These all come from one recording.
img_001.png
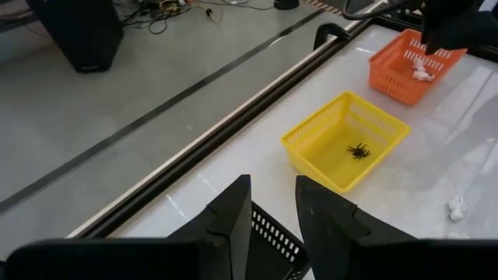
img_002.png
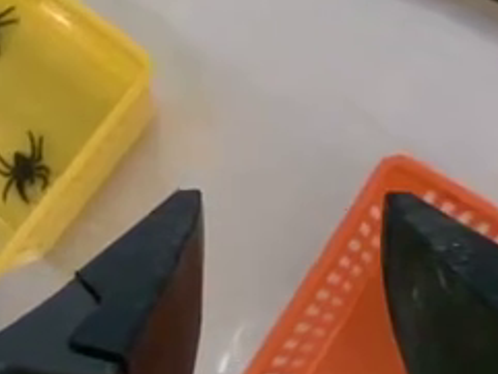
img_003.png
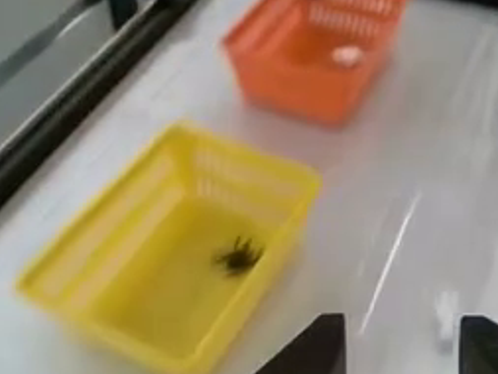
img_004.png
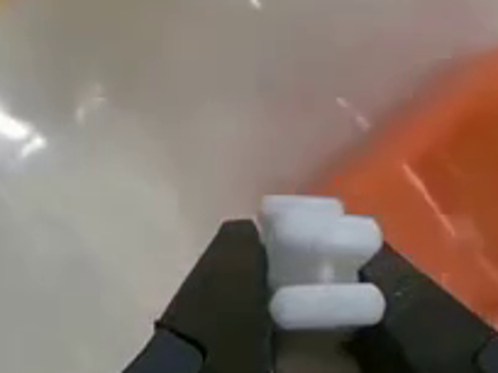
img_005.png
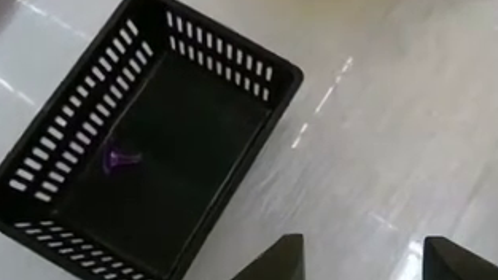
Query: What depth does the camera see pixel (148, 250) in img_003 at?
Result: 0.430 m.
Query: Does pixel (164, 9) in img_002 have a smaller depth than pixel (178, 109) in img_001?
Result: Yes.
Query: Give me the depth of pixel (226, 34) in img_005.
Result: 0.303 m.
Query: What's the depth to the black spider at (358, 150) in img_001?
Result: 0.389 m.
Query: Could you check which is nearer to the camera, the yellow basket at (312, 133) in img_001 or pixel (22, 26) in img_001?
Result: The yellow basket at (312, 133) in img_001.
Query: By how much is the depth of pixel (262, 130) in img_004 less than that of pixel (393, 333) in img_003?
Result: 0.119 m.
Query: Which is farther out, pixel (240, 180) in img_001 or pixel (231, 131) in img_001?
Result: Pixel (231, 131) in img_001.
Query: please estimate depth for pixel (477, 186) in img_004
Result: 0.269 m.
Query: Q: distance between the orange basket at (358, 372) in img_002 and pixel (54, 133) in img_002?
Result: 0.173 m.
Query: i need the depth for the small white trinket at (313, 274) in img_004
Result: 0.094 m.
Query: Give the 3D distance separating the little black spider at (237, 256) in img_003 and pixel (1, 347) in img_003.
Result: 0.148 m.
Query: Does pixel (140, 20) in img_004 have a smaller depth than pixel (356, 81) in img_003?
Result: Yes.
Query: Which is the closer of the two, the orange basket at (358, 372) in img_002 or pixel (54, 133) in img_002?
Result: The orange basket at (358, 372) in img_002.
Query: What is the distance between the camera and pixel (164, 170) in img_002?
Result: 0.312 m.
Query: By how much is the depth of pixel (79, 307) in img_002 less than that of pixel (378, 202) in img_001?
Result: 0.271 m.
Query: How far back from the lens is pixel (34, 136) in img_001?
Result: 1.626 m.
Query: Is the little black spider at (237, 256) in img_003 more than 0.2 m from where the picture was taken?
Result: Yes.
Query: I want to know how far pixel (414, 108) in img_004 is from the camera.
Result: 0.262 m.
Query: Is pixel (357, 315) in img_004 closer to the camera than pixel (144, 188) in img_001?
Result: Yes.
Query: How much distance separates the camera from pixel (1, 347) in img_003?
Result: 0.393 m.
